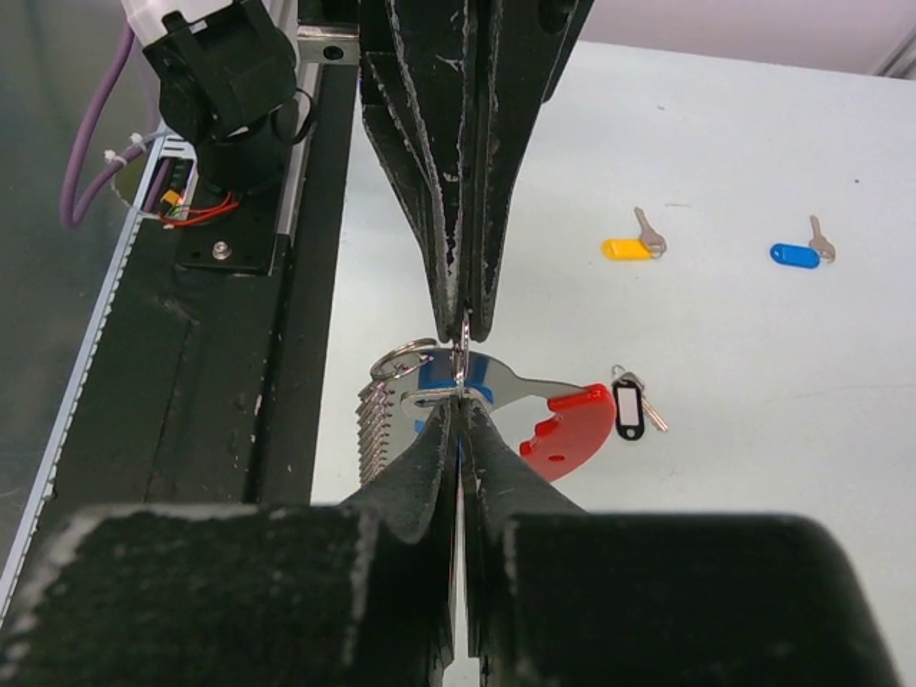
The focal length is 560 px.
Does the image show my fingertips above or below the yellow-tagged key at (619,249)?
below
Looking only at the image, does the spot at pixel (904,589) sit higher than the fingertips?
no
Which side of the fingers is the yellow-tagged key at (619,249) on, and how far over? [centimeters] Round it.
right 14 cm
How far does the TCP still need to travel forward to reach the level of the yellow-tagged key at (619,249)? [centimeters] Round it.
about 30 cm
